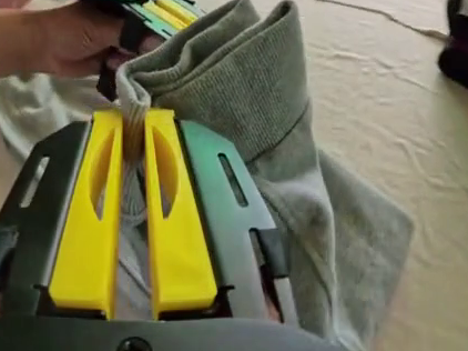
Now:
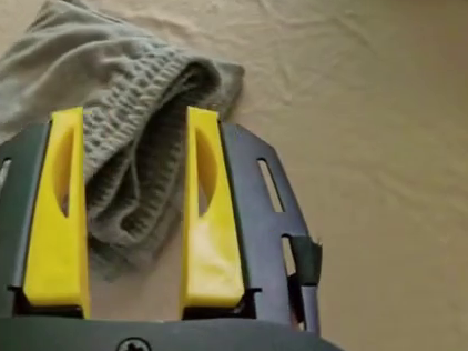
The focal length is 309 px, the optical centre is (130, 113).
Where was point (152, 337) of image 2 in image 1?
on the gripper
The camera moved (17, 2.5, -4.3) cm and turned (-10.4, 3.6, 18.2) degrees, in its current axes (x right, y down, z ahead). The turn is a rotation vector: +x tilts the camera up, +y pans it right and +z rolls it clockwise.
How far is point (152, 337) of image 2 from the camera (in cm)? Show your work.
In image 1: it moves with the camera, so can't triangulate
Depth ≈ 4.7 cm
